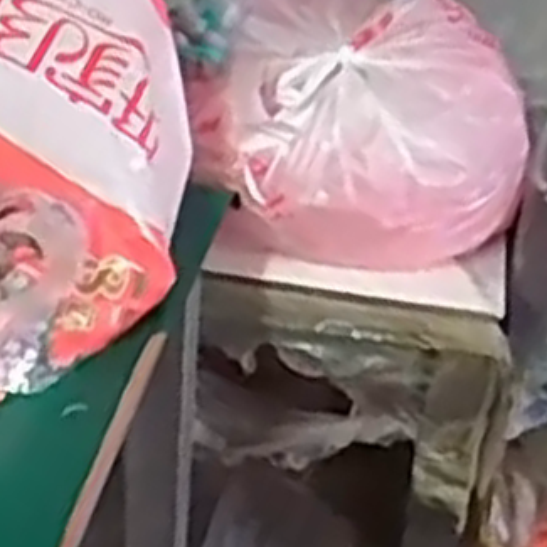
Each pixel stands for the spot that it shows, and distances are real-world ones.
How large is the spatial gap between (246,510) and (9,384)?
0.529 metres

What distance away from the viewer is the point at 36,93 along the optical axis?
0.596 metres

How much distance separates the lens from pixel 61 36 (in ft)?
2.049

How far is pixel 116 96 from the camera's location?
62.7cm

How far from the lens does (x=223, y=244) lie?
815mm

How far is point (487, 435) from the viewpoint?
0.855 metres

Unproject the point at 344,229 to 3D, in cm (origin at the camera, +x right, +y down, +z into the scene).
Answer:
(4.3, -2.7, 79.0)

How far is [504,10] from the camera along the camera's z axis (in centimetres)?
108.8

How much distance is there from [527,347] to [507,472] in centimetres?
14.3

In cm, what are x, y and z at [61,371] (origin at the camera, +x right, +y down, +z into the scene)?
(-9.8, 4.5, 60.0)

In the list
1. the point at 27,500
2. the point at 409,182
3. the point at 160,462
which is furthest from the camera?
the point at 160,462

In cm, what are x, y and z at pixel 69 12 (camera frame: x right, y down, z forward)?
(-10.0, -12.8, 63.3)

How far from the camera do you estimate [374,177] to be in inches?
30.34

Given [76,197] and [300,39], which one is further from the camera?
[300,39]

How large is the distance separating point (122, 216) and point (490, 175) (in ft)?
0.891

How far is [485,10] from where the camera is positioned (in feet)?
3.585

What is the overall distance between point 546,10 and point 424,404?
39.6cm

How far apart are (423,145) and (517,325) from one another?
6.28 inches

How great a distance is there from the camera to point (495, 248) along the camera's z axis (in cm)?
84.4

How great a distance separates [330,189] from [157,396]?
0.191 meters

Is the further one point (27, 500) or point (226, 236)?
point (226, 236)

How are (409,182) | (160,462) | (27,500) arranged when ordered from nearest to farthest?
(27,500) < (409,182) < (160,462)

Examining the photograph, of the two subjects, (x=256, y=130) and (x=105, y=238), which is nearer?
(x=105, y=238)
